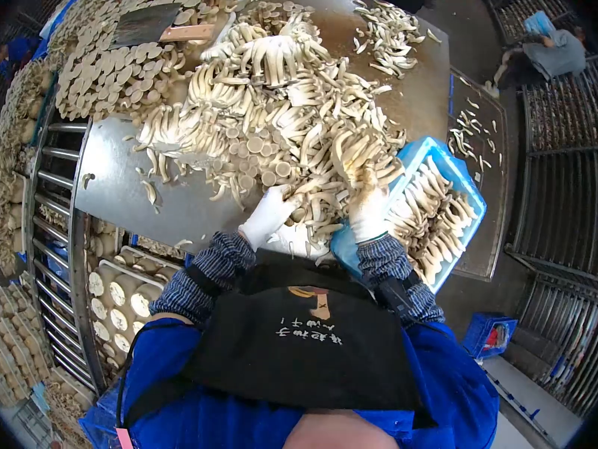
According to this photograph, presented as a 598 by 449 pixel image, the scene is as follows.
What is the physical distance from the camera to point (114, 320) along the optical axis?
72.4 centimetres

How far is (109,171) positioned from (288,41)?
2.282 ft

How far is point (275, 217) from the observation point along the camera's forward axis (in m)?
0.44

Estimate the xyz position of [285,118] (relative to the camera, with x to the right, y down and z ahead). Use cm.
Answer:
(-3.3, -25.9, 52.0)

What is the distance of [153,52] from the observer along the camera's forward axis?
0.28 m

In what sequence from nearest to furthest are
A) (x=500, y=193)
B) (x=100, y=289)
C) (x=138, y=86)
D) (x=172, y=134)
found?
(x=138, y=86) → (x=172, y=134) → (x=100, y=289) → (x=500, y=193)

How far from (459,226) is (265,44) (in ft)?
2.26

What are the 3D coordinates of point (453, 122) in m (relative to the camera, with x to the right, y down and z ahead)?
(0.680, -0.445, 0.761)

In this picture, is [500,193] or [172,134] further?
[500,193]

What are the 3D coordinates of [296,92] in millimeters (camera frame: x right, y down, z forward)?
(-4, -337, 517)

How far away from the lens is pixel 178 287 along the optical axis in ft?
1.16

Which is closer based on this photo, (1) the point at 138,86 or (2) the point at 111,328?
(1) the point at 138,86

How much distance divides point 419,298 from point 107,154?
3.249 feet

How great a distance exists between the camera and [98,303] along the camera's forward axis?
71.2cm

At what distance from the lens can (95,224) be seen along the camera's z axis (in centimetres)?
85.6

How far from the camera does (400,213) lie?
20.67 inches

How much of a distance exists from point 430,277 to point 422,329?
0.29 meters

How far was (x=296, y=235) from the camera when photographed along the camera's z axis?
2.102ft

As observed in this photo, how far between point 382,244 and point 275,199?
221 millimetres

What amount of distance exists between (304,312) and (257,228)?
0.18 metres

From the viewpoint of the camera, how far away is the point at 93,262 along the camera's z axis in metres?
0.92

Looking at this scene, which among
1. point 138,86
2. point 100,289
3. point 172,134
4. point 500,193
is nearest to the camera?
point 138,86

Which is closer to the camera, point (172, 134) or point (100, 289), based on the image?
point (172, 134)
